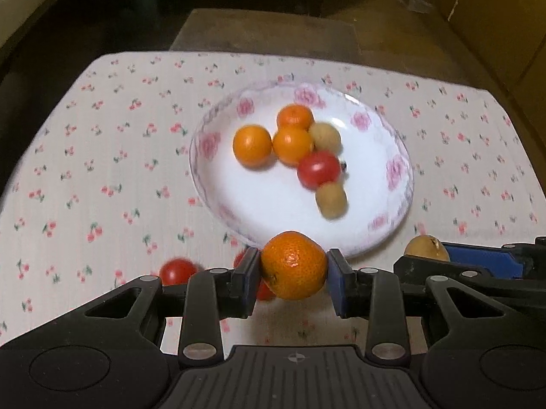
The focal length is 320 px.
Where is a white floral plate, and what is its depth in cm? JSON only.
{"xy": [265, 204], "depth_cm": 26.2}
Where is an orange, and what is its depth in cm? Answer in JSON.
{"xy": [293, 261], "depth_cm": 13.9}
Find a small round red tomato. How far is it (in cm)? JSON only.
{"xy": [319, 167], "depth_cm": 26.0}
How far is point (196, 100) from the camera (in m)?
0.329
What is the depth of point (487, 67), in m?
0.827
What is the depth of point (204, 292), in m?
0.089
